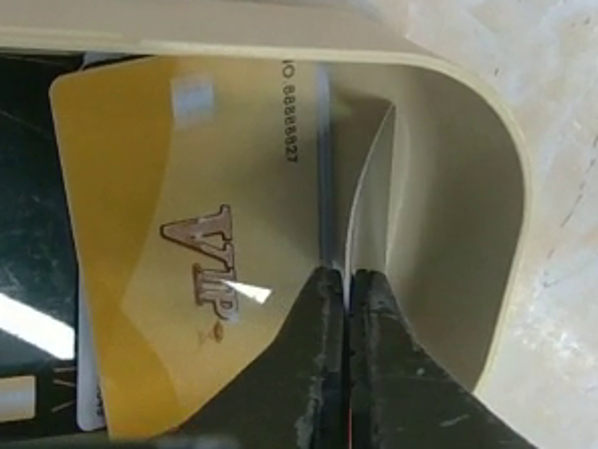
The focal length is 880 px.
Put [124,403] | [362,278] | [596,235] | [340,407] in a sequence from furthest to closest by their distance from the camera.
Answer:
[596,235] > [124,403] > [362,278] > [340,407]

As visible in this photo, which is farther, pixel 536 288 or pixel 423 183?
pixel 536 288

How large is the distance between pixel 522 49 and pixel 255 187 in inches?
3.05

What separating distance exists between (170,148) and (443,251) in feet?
0.222

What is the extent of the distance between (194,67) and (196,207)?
2.9 centimetres

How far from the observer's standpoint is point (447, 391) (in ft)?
0.307

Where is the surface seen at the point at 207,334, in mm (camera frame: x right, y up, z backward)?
(-19, -23, -189)

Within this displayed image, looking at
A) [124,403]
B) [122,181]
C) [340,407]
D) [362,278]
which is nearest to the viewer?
[340,407]

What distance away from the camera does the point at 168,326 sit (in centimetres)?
18.5

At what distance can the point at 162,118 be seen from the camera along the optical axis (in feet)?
0.539

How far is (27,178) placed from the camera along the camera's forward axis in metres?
0.167

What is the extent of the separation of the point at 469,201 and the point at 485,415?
0.344 feet

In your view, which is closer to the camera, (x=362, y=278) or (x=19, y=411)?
(x=362, y=278)

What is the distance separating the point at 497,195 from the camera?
0.594 feet

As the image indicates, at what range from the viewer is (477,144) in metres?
0.180

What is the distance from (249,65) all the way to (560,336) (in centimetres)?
14.2

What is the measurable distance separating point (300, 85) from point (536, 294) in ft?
0.361

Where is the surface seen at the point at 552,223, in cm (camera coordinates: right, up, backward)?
(7.0, 0.0, -23.7)

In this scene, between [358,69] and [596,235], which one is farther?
[596,235]

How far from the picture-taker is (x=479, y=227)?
0.188 metres

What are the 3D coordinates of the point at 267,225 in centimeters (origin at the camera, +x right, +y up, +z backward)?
(-0.6, 0.0, -18.3)

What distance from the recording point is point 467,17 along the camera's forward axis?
0.199 m

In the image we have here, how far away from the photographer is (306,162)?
7.10 inches
